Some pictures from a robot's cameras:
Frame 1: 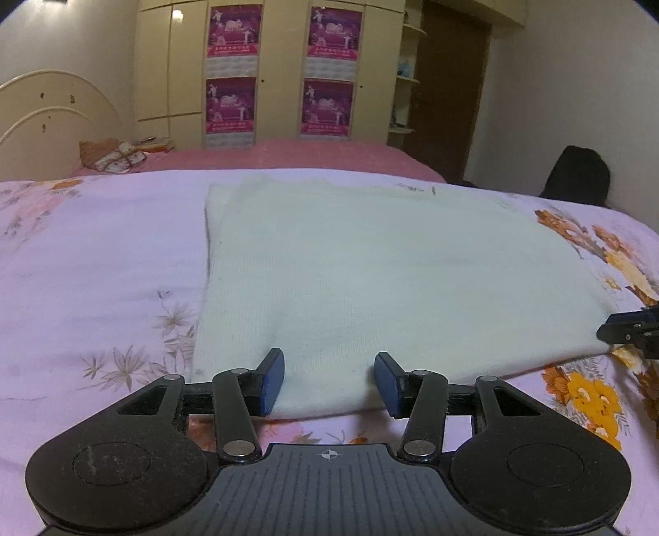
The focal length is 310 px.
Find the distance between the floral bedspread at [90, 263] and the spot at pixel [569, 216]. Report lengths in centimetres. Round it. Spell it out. sixty-six centimetres
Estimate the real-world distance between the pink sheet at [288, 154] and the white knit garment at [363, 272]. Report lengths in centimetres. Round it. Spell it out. one hundred forty-three centimetres
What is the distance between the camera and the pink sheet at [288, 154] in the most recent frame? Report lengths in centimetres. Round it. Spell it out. one hundred forty-five centimetres
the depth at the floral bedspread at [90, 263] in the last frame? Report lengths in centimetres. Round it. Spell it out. nineteen centimetres
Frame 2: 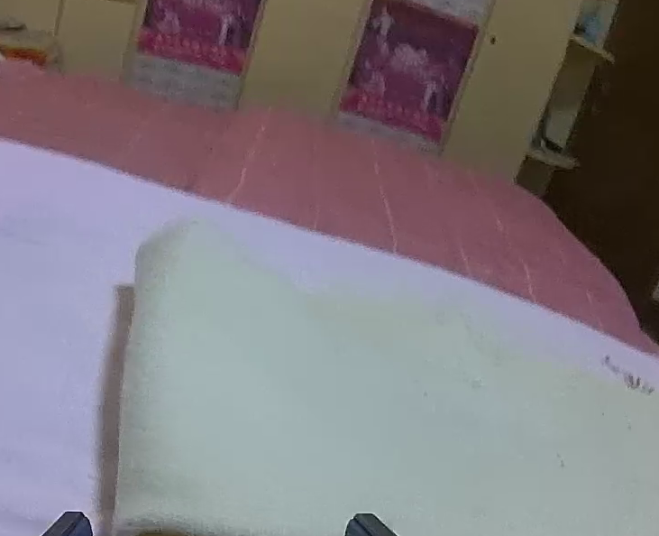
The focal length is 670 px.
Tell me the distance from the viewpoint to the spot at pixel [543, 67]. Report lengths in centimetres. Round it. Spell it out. two hundred thirty-seven centimetres
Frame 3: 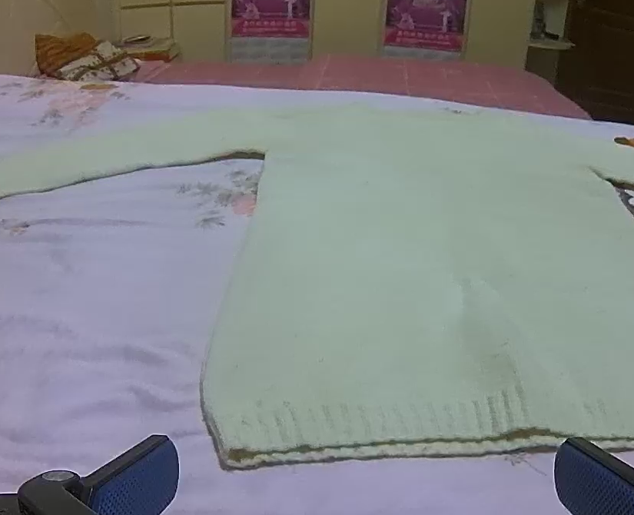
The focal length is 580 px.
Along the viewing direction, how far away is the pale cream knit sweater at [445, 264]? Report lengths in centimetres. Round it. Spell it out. forty-two centimetres
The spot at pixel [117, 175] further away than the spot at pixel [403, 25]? no
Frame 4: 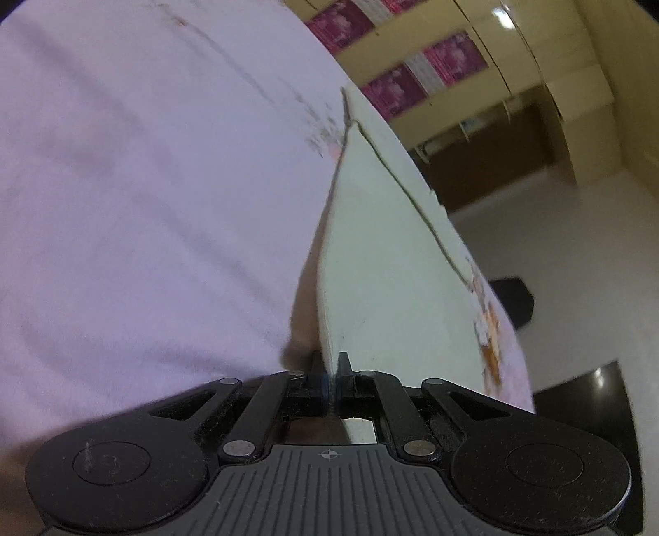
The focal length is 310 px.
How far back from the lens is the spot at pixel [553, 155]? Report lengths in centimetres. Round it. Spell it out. two hundred seventy-one centimetres
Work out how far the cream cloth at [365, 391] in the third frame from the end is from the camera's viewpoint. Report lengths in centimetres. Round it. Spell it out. twenty-one centimetres
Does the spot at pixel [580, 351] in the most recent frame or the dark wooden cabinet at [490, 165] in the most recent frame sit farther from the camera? the dark wooden cabinet at [490, 165] in the most recent frame
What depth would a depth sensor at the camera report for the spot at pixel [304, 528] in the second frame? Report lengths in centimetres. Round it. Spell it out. fifteen centimetres
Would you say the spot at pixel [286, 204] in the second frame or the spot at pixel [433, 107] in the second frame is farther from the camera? the spot at pixel [433, 107] in the second frame
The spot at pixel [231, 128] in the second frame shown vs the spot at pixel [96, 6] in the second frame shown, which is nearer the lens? the spot at pixel [231, 128] in the second frame shown
